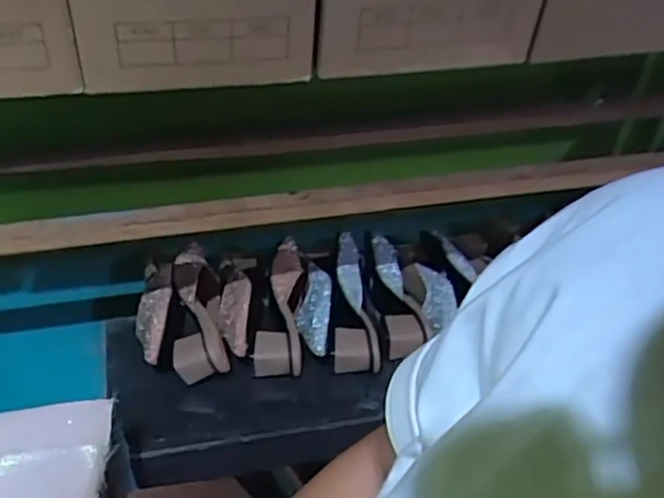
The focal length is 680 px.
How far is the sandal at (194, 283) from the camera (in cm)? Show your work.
Edges: (185, 247), (204, 378)
Physical span ≈ 18.3 cm
Span in pixels = sqrt((204 - 185)^2 + (378 - 247)^2) = 132 px
Depth = focal length * physical span / span in pixels = 680 * 18.3 / 132 = 94.3 cm
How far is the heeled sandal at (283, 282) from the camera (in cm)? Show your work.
Edges: (287, 236), (284, 375)
Physical span ≈ 19.5 cm
Span in pixels = sqrt((287 - 284)^2 + (375 - 236)^2) = 139 px
Depth = focal length * physical span / span in pixels = 680 * 19.5 / 139 = 95.4 cm
